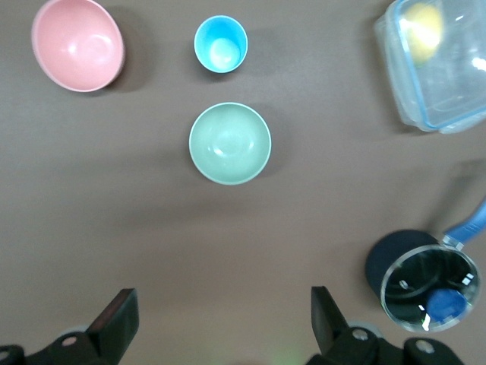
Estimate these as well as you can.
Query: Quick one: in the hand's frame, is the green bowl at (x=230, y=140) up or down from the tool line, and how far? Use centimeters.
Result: 9.4 cm up
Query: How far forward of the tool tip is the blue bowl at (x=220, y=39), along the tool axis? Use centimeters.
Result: 36.2 cm
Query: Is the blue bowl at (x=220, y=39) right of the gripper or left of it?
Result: Left
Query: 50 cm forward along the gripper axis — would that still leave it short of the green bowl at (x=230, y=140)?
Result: Nope
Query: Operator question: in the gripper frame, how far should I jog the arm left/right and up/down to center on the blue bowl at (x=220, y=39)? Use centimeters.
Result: 2.7 cm left, then 26.2 cm up
